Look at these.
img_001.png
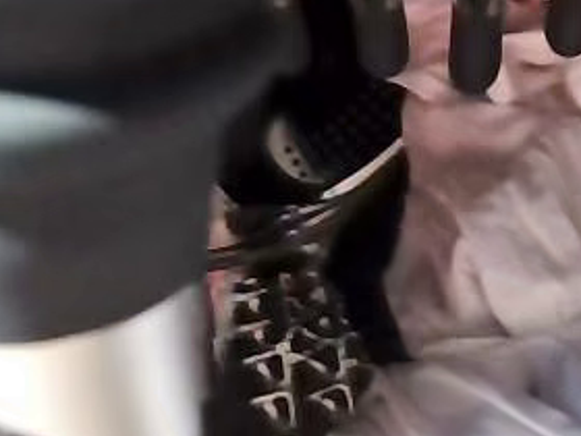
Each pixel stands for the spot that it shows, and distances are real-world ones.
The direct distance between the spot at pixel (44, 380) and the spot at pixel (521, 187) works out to 203 millimetres.
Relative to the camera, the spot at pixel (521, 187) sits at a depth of 239 millimetres.
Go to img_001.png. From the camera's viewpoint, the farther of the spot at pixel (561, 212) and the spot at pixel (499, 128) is the spot at pixel (499, 128).
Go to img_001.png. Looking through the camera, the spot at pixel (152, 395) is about 78 millimetres away.
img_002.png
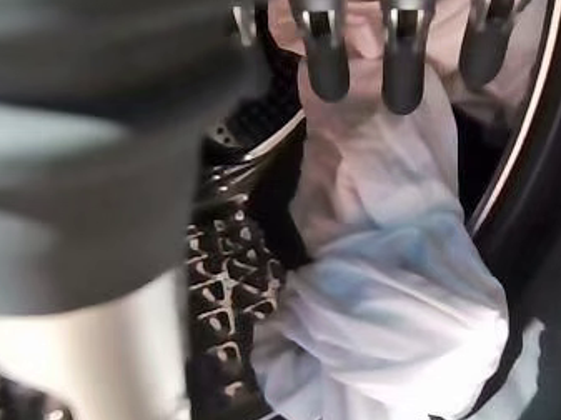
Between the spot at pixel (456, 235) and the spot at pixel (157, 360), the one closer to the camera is the spot at pixel (157, 360).
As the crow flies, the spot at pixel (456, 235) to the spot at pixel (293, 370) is 99 millimetres.
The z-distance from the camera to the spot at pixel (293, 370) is 246 millimetres.
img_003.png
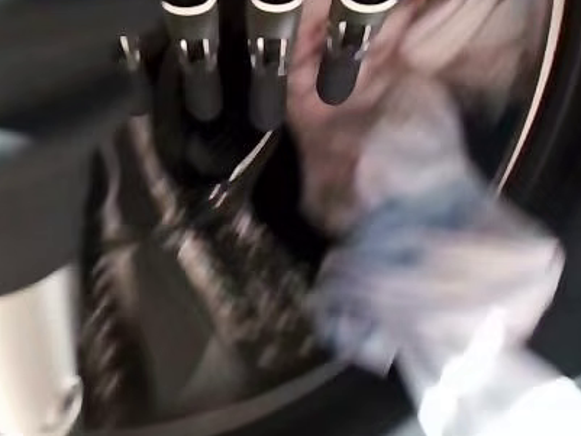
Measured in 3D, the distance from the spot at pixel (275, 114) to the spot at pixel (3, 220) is 139 millimetres.
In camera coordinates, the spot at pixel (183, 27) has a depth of 130 millimetres.
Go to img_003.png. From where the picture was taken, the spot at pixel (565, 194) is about 258 millimetres away.
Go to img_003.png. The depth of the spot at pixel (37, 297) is 66 millimetres.
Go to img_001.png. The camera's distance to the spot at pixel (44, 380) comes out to 72 millimetres.
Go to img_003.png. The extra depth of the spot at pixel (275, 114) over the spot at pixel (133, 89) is 123 millimetres.
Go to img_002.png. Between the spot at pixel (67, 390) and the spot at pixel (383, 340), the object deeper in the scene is the spot at pixel (383, 340).
